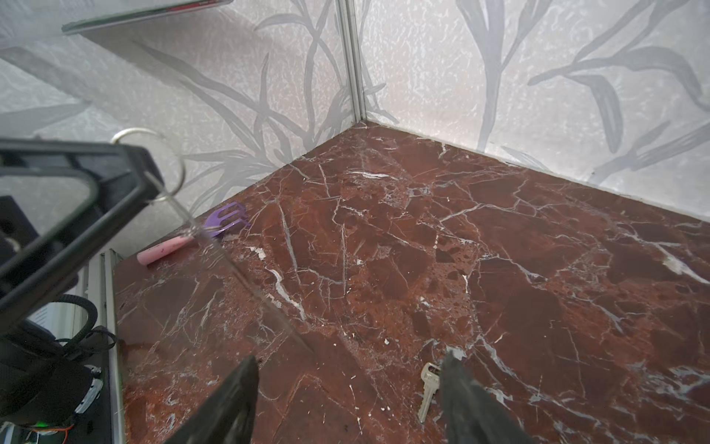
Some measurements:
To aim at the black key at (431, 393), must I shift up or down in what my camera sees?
can't see any black key
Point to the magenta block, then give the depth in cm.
not in frame
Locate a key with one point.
(428, 383)
